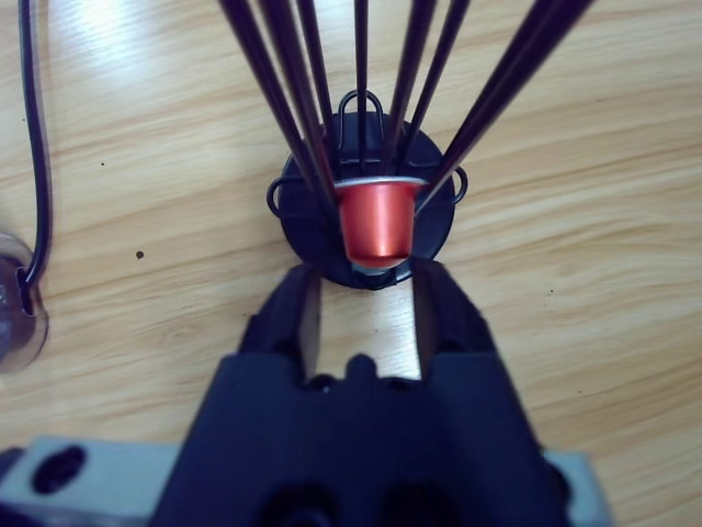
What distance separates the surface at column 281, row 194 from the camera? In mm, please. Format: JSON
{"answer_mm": 201}
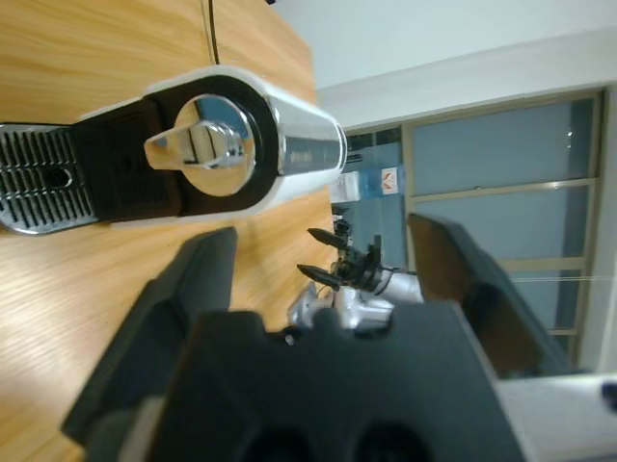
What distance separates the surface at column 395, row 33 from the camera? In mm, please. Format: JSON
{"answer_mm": 1896}
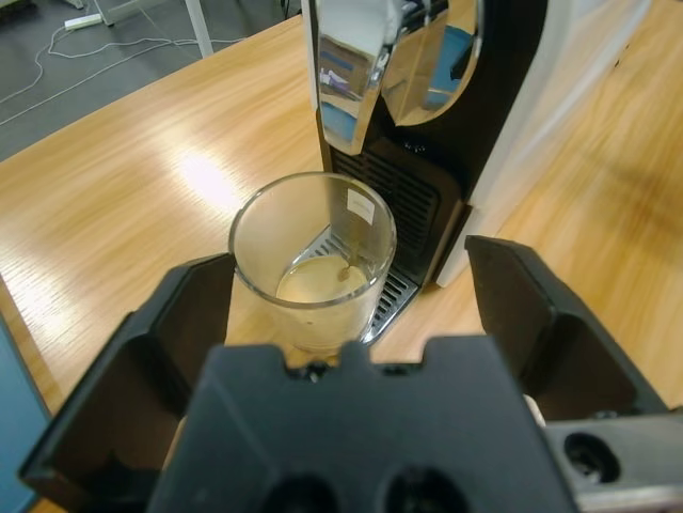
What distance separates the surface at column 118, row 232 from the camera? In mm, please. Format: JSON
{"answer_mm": 264}
